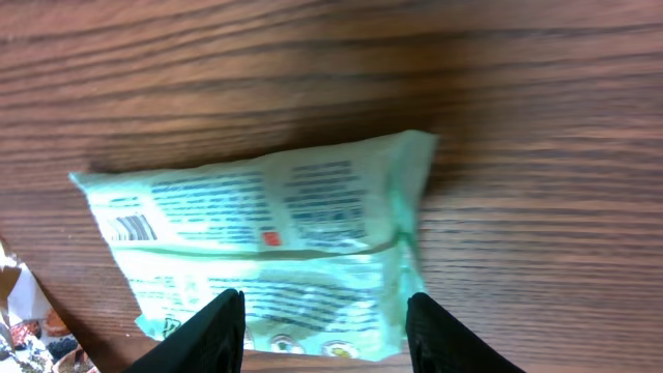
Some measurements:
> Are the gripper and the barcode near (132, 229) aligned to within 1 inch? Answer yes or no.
No.
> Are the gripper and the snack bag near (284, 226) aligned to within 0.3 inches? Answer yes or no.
No.
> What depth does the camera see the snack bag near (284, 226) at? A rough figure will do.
4 inches.
